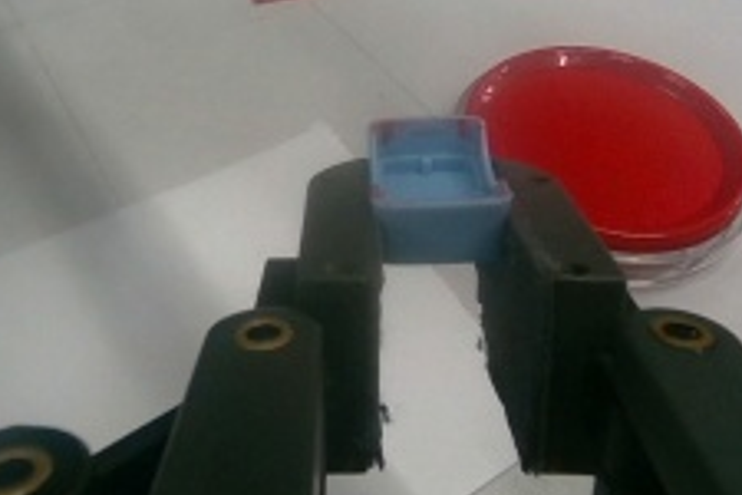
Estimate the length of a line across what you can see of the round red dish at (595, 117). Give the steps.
Physical size ≈ 7.4 cm
Edges: (516, 57), (728, 225)
Size in the image = √((728 − 516)² + (225 − 57)²) = 270 px
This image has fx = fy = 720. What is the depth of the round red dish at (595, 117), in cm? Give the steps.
Depth = focal length × physical size / size in the image = 720 × 7.4 / 270 = 19.7 cm
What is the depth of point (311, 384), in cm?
6.1
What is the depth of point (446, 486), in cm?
14.0
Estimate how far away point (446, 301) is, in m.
0.170
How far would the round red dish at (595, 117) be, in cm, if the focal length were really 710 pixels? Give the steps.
Depth = focal length × physical size / size in the image = 710 × 7.4 / 270 = 19.5 cm
